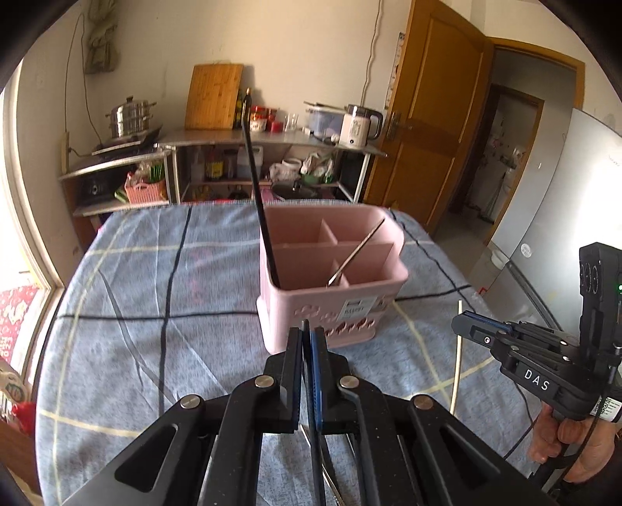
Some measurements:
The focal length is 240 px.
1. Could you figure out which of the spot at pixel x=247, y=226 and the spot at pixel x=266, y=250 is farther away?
The spot at pixel x=247, y=226
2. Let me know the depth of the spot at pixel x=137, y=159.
Around 0.814 m
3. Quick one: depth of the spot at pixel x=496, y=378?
Around 0.262 m
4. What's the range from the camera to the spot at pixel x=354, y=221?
Around 0.279 m
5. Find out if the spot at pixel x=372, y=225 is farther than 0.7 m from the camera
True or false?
False
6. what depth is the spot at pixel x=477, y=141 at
Around 2.157 m
